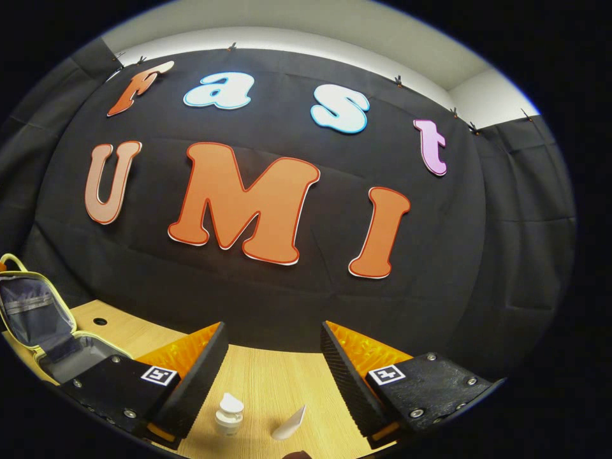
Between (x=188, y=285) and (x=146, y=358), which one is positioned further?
(x=188, y=285)

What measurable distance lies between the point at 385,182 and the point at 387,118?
0.890 ft

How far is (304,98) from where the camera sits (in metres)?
0.51

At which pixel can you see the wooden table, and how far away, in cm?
(269,382), 41.2 cm

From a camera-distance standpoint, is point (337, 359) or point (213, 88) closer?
point (337, 359)

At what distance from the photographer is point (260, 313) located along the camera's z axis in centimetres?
54.4

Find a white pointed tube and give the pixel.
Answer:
[289, 424]

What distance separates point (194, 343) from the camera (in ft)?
0.30

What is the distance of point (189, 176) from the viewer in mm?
456

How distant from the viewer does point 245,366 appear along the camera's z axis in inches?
18.13

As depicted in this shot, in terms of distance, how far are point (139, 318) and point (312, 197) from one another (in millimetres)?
752

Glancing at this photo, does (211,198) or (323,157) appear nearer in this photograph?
(211,198)

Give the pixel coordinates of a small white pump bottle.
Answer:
[229,414]

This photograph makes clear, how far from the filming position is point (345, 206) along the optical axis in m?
0.55

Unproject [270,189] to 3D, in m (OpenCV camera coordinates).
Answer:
(-0.087, -0.117, 0.500)

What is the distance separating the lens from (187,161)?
0.45 meters

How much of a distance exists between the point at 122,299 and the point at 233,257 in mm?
472

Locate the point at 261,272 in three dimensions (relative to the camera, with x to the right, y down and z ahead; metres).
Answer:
(-0.116, 0.131, 0.524)

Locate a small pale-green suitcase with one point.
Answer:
[29,309]

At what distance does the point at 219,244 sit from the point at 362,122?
597 mm

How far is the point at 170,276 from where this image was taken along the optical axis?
1.556 ft
